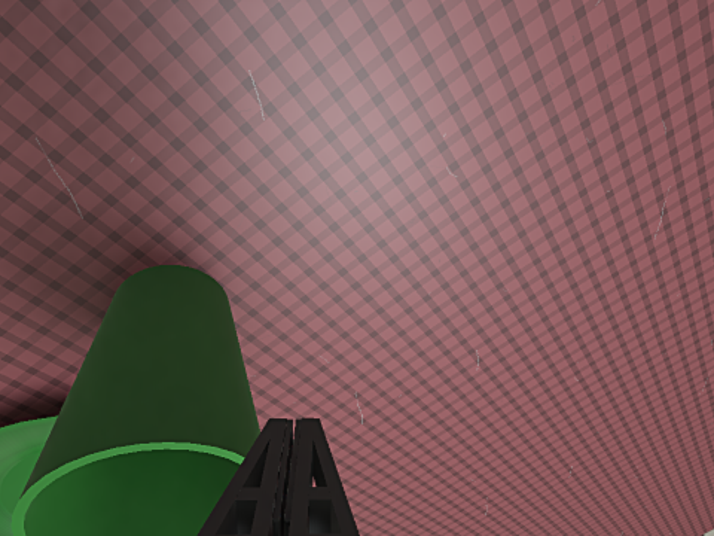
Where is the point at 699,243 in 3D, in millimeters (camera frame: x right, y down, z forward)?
(208, -15, 295)

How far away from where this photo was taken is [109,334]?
0.175 m

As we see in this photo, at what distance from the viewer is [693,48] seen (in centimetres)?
21.6

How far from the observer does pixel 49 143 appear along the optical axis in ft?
0.567

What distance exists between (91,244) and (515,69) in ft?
0.629

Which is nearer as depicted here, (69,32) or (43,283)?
(69,32)

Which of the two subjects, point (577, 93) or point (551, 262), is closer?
point (577, 93)

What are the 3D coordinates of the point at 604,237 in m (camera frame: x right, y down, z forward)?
(0.139, -0.017, 0.272)

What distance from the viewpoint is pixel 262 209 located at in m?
0.209

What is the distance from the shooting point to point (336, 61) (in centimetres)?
18.1

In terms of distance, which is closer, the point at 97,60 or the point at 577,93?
the point at 97,60

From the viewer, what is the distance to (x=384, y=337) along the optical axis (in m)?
0.274

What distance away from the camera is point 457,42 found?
0.619 ft

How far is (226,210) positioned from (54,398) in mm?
138

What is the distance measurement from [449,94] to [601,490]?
1.466ft

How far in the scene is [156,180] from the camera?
19.0cm

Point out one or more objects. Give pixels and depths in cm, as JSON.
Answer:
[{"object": "cup", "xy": [142, 402], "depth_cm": 14.0}]

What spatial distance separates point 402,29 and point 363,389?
20.2cm
